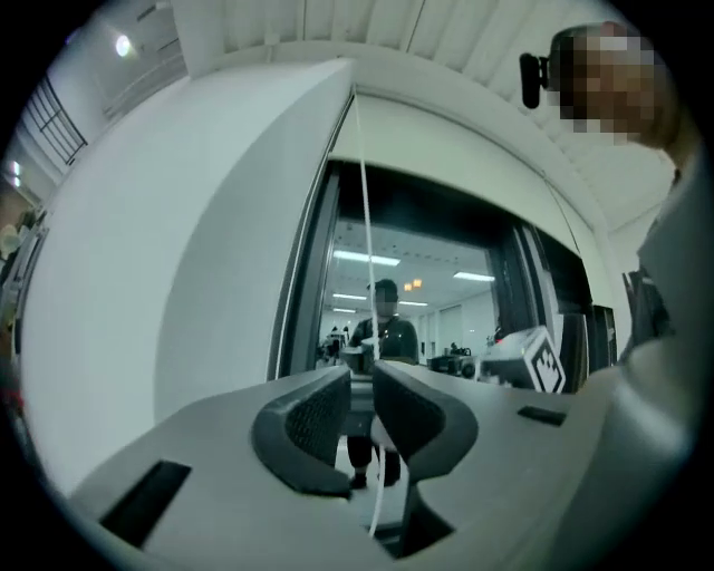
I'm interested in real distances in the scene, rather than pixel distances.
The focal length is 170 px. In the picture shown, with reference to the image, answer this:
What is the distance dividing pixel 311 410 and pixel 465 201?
0.818 metres

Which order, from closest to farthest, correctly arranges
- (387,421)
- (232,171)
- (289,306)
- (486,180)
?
(387,421) → (232,171) → (289,306) → (486,180)

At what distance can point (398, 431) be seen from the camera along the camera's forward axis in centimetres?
7.0

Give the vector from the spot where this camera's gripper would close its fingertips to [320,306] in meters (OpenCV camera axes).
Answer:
(-0.092, -0.003, 0.269)

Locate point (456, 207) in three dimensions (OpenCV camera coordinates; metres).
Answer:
(0.431, -0.333, 0.631)

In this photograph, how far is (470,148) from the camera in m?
0.597

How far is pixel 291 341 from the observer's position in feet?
1.074

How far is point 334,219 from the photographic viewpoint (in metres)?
0.447

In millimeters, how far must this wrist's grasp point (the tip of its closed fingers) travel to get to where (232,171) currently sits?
212

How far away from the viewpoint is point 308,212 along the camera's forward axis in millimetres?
386

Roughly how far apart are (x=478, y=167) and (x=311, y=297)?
0.840 meters

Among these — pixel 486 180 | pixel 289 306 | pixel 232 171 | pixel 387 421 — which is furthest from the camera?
pixel 486 180

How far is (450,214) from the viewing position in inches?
26.36

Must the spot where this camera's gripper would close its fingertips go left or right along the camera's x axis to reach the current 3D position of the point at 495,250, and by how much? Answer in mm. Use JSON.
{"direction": "right", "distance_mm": 659}

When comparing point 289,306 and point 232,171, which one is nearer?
point 232,171

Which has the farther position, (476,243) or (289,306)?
(476,243)

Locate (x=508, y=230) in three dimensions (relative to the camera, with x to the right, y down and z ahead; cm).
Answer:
(70.5, -25.4, 61.1)

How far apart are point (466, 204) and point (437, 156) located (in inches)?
9.33

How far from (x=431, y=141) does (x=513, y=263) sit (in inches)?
25.09

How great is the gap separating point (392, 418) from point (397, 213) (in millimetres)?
734

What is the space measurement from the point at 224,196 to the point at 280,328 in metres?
0.249

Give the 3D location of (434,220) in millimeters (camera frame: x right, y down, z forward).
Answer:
(354, -296, 706)

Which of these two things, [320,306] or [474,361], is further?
[320,306]

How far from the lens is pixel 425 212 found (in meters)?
0.675

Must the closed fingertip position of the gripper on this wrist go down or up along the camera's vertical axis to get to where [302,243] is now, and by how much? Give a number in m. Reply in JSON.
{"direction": "up", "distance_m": 0.146}

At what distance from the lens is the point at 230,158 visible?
118 mm

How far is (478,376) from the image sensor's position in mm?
139
